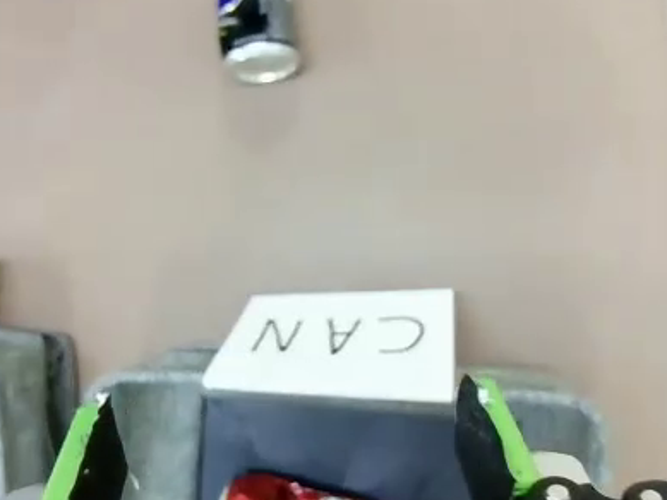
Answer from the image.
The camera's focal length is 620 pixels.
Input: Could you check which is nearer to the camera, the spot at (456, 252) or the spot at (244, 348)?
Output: spot at (244, 348)
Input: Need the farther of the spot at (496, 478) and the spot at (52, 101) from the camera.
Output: spot at (52, 101)
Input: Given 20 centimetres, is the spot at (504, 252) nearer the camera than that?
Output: No
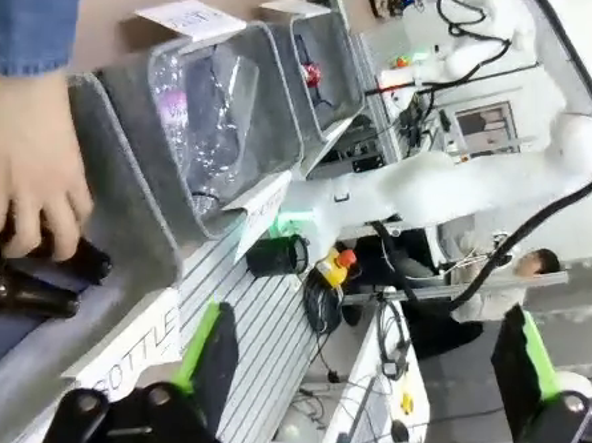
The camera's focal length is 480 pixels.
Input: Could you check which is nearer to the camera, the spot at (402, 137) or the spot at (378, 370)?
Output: spot at (378, 370)
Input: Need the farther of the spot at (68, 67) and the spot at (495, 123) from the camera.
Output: spot at (495, 123)
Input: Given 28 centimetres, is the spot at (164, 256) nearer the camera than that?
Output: No
